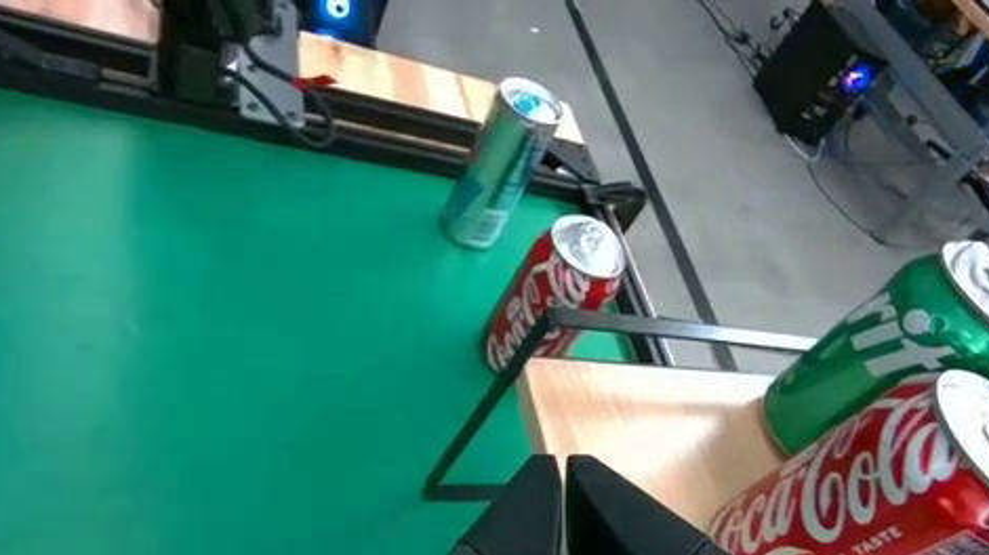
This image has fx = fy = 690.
<question>Need the slim blue-tabbed can at (525, 114)'s length. No need to be exact.</question>
<answer>139 millimetres.</answer>
<question>Please tell me the depth of the red Coca-Cola can at (926, 492) as seen from the camera. No need to be exact.</question>
<answer>213 millimetres.</answer>
<question>What's the actual width across the slim blue-tabbed can at (525, 114)? No need to be exact.</question>
<answer>48 millimetres.</answer>
<question>In three-dimensional space, how far apart are the slim blue-tabbed can at (525, 114) and the Sprite can at (956, 316)? No need to be exact.</question>
<answer>318 millimetres.</answer>
<question>What's the distance from my viewpoint to the Sprite can at (956, 316)? No need to be exact.</question>
<answer>281 millimetres.</answer>
